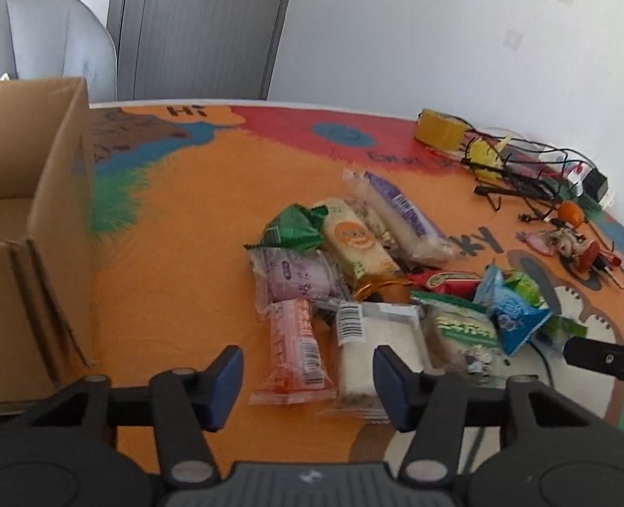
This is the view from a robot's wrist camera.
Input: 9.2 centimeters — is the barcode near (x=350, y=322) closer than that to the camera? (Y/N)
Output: N
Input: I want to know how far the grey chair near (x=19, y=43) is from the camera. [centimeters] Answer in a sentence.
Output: Looking through the camera, the grey chair near (x=19, y=43) is about 62.0 centimeters away.
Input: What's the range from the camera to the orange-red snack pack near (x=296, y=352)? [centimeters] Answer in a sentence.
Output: The orange-red snack pack near (x=296, y=352) has a depth from the camera of 18.9 centimeters.
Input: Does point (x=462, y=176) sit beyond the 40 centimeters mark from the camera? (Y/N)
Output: Y
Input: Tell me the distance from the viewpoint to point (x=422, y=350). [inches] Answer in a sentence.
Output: From where the picture was taken, point (x=422, y=350) is about 8.2 inches away.
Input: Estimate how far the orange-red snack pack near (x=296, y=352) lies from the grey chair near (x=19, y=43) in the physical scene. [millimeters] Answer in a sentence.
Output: Going straight from the grey chair near (x=19, y=43) to the orange-red snack pack near (x=296, y=352) covers 928 millimeters.
